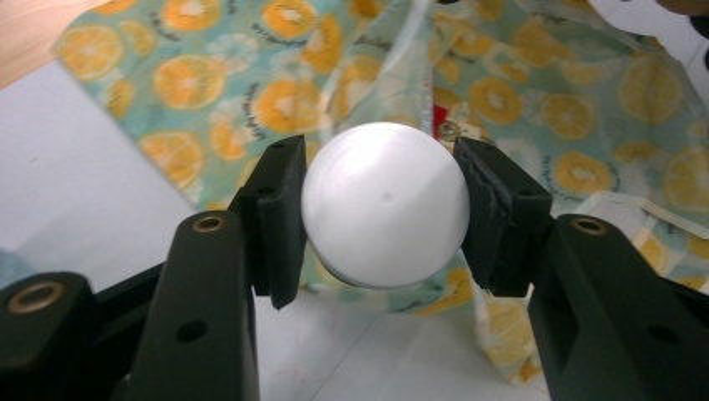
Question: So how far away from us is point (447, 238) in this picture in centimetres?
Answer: about 8.2 centimeters

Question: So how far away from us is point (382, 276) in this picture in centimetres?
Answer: about 7.8 centimeters

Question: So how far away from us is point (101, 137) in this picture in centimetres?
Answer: about 25.2 centimeters

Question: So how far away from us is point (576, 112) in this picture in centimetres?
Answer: about 32.0 centimeters

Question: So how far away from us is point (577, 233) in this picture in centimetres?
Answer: about 7.1 centimeters

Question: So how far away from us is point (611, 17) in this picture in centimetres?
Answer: about 39.9 centimeters

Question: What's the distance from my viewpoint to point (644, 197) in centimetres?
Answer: about 29.3 centimeters

